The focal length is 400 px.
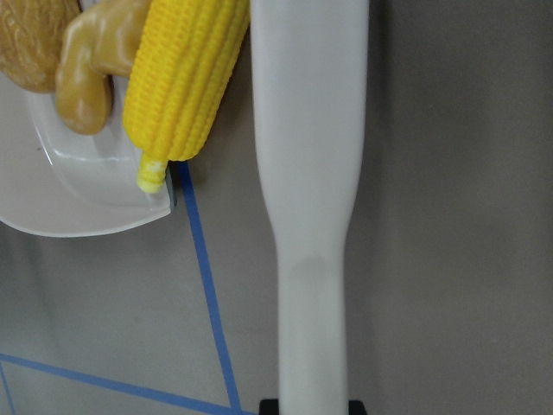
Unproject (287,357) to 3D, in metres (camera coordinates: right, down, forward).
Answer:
(0.003, 0.048, 0.128)

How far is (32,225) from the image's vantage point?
289 millimetres

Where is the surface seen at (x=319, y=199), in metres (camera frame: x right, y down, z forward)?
(0.013, -0.002, 0.121)

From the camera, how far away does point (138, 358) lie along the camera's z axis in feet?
1.135

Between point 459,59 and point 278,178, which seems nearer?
point 278,178

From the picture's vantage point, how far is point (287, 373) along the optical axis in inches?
5.05

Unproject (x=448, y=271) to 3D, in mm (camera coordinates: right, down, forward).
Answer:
(83, 31, 194)

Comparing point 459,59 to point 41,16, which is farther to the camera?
point 41,16

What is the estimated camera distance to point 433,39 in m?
0.176

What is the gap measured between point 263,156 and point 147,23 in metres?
0.121

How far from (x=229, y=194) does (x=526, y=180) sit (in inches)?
6.35

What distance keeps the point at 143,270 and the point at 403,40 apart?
0.813 feet

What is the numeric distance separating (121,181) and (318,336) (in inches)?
8.76

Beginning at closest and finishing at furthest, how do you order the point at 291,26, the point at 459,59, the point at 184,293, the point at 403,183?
the point at 291,26, the point at 459,59, the point at 403,183, the point at 184,293

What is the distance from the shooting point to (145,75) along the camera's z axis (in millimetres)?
203

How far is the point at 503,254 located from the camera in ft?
0.590

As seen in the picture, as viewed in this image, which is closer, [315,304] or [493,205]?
[315,304]

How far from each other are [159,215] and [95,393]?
0.247m

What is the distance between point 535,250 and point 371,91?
10.2 centimetres

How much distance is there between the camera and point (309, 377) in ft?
0.412

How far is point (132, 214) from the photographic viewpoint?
0.280 metres

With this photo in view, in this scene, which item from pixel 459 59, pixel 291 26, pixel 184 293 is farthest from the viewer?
pixel 184 293

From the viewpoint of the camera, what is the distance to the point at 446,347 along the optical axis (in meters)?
0.203
